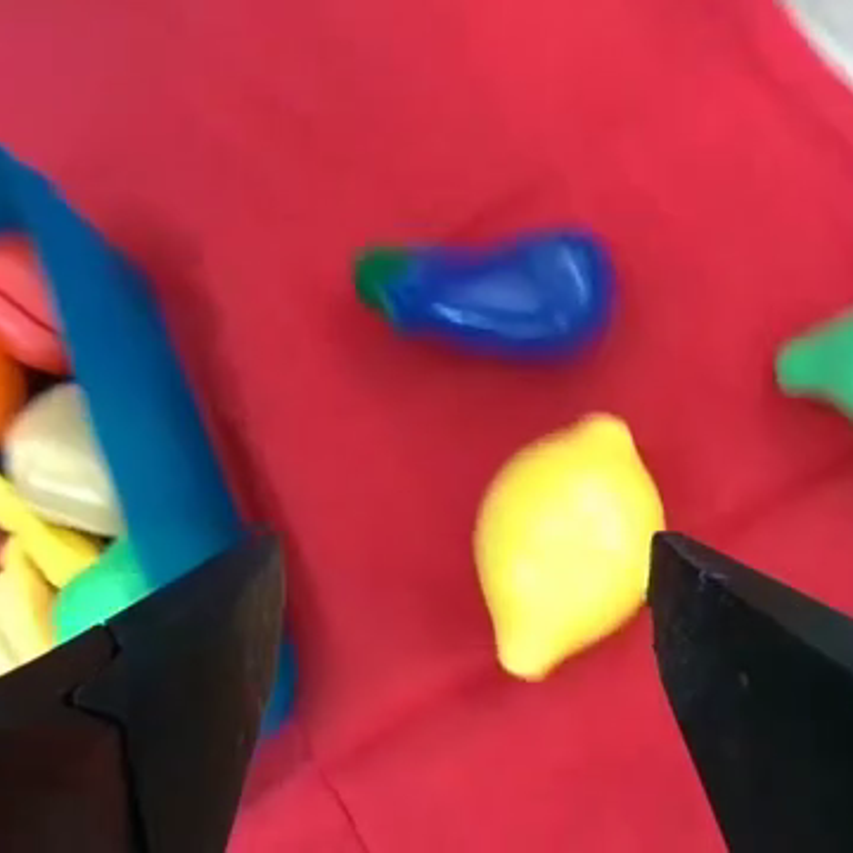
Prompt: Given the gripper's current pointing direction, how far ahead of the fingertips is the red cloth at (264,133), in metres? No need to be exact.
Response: 0.18 metres

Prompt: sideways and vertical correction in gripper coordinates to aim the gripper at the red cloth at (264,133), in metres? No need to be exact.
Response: 0.06 metres to the left and 0.06 metres up

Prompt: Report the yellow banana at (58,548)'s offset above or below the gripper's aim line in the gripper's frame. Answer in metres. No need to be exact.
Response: 0.06 metres down

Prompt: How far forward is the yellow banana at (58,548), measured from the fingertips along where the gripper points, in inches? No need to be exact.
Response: 4 inches

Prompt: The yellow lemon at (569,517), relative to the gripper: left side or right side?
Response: right

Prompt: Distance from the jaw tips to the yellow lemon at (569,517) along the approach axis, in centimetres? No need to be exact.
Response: 5 centimetres

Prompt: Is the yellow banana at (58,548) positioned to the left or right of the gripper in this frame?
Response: left

